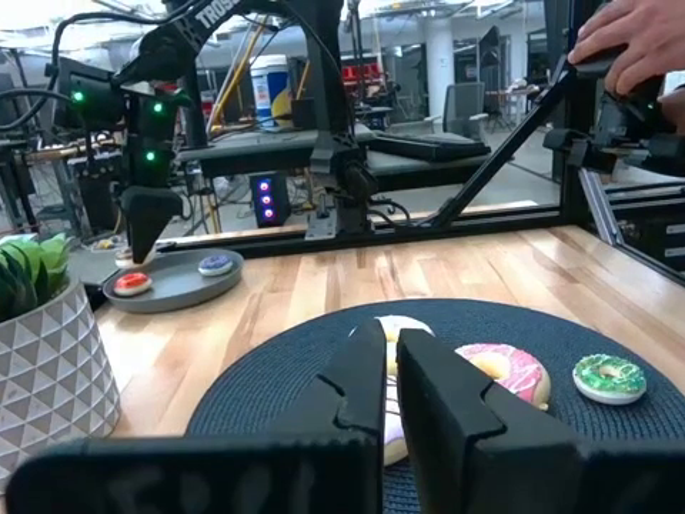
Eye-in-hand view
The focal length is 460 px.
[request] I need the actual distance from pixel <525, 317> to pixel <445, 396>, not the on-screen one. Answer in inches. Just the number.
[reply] 17.9
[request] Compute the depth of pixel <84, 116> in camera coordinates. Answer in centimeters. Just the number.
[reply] 51.1
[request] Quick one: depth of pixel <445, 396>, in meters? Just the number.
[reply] 0.070
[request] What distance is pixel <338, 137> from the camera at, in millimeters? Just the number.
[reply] 701
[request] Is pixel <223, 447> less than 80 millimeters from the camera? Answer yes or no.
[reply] yes
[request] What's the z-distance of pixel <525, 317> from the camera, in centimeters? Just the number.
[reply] 48.4
